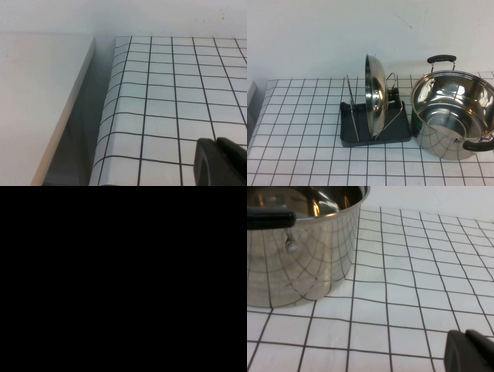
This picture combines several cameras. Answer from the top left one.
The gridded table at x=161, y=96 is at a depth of 38.2 centimeters.
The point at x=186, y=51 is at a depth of 49.9 centimeters.
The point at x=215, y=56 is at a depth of 48.5 centimeters.
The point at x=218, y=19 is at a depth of 52.3 centimeters.
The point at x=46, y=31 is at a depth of 57.4 centimeters.
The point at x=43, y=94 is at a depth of 38.4 centimeters.
